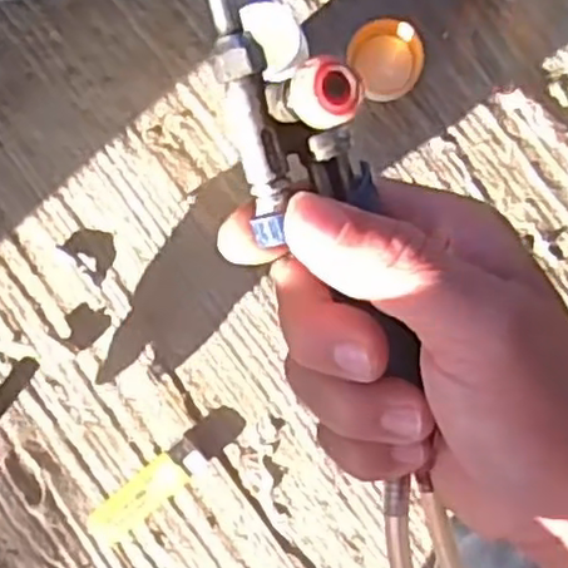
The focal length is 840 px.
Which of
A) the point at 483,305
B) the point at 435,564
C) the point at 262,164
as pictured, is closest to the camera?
the point at 483,305

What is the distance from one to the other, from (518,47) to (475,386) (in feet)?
1.32

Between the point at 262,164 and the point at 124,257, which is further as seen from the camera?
the point at 124,257

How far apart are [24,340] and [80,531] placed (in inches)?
5.07

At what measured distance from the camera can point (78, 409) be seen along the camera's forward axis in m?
0.54

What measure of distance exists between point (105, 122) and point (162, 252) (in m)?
0.10

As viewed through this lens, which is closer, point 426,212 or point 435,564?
point 426,212

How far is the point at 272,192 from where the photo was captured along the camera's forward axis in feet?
0.81

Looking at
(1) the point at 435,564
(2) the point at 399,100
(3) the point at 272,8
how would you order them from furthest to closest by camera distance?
(2) the point at 399,100 > (1) the point at 435,564 > (3) the point at 272,8

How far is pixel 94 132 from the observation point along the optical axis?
0.55 meters

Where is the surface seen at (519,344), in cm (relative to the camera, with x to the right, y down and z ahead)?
(6.1, 1.6, 21.9)

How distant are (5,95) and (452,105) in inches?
11.68

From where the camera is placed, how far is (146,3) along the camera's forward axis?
566mm

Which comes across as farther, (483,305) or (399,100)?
(399,100)

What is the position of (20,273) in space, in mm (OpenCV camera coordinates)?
(-174, -7, 544)

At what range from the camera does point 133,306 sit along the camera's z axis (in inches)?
21.33

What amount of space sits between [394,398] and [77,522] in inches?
13.35

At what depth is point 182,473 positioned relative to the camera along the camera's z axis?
1.729 ft

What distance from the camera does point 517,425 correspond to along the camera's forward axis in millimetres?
225

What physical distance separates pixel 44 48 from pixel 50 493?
0.29 metres

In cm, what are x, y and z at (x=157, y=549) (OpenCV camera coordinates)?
(-8.1, 17.0, 52.3)

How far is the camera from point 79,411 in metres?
0.54

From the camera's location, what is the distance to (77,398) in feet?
1.76
